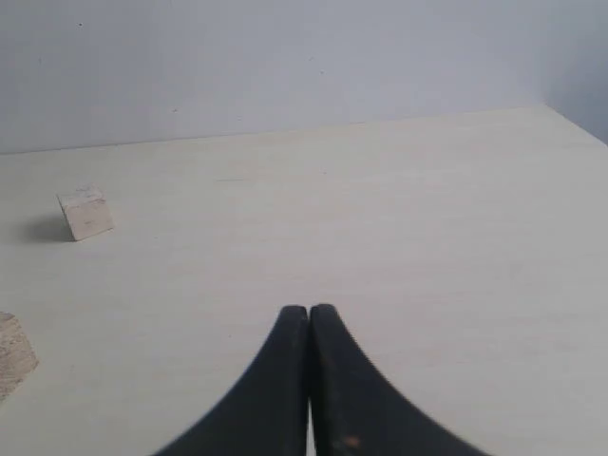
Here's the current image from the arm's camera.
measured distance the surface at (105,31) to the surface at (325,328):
62 centimeters
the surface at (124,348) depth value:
36 centimeters
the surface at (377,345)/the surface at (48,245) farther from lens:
the surface at (48,245)
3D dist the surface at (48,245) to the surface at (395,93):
49 centimeters
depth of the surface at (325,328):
10 centimeters
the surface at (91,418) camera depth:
31 centimeters
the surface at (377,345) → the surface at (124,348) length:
19 centimeters
